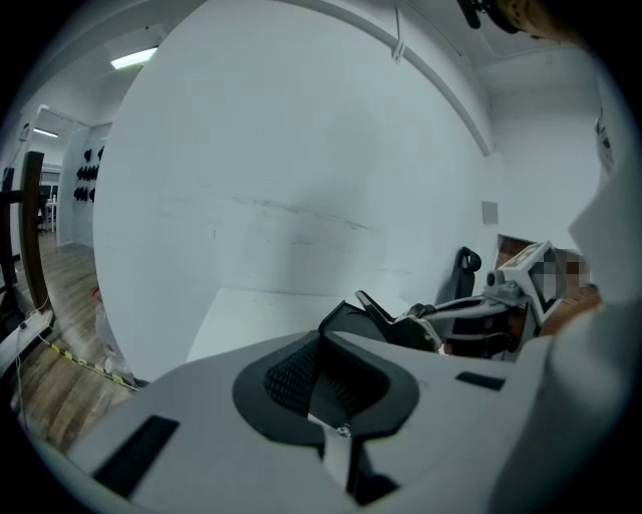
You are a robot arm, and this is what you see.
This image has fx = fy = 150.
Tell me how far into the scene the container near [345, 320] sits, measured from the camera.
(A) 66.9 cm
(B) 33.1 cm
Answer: (B) 33.1 cm
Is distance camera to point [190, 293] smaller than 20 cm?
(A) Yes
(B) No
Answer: (B) No
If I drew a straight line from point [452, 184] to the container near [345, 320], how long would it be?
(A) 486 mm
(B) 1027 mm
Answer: (B) 1027 mm
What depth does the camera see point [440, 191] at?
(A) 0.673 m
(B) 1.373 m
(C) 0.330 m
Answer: (A) 0.673 m
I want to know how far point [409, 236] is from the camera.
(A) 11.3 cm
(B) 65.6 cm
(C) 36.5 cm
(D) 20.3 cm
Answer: (B) 65.6 cm
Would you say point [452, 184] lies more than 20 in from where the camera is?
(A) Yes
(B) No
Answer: (A) Yes
